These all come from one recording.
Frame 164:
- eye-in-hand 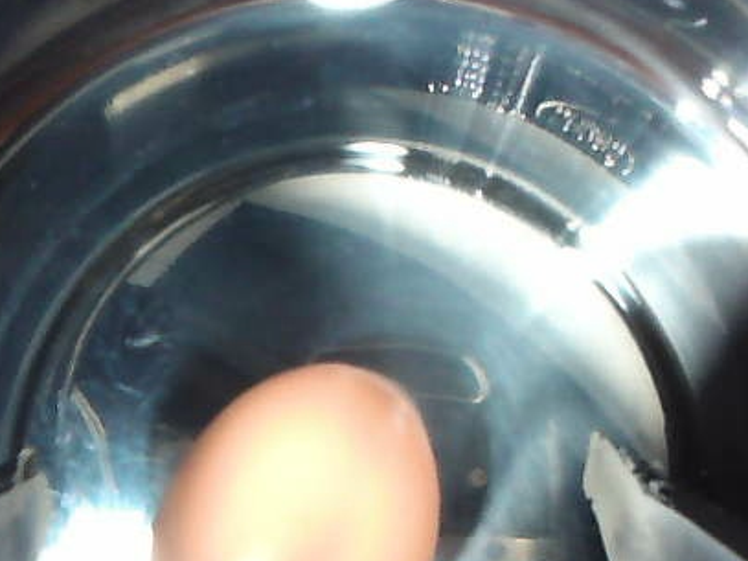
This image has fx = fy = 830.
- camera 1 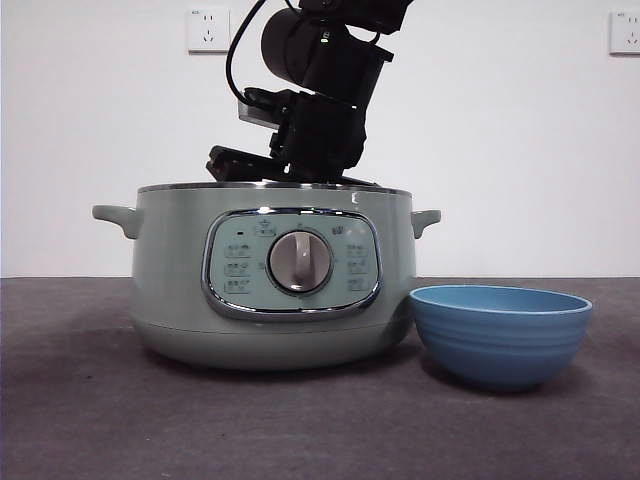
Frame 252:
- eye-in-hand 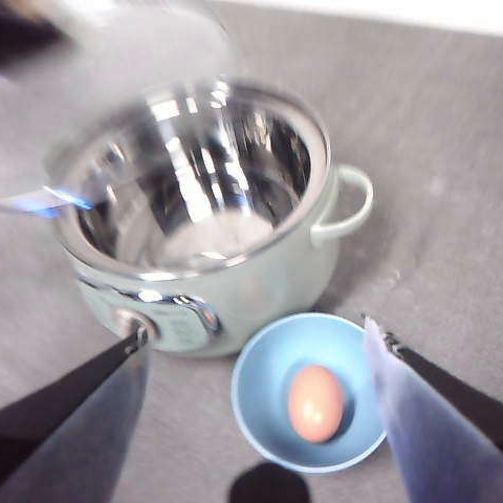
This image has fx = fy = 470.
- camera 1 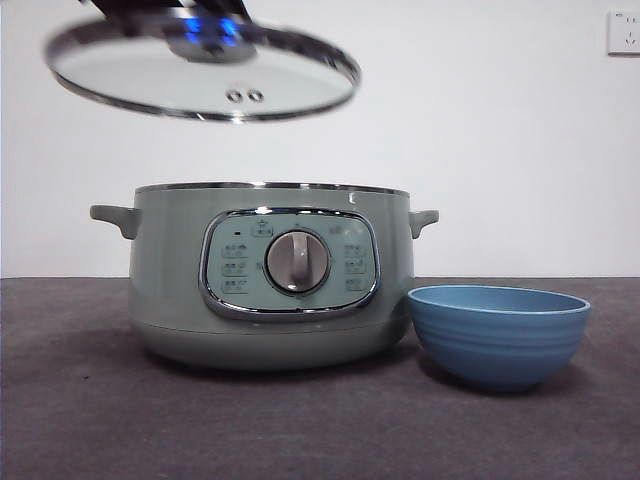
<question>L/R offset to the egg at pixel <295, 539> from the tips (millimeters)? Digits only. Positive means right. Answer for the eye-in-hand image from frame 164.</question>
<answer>-4</answer>
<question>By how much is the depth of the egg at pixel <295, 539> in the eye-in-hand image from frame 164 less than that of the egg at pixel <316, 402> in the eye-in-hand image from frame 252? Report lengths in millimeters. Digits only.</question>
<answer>241</answer>
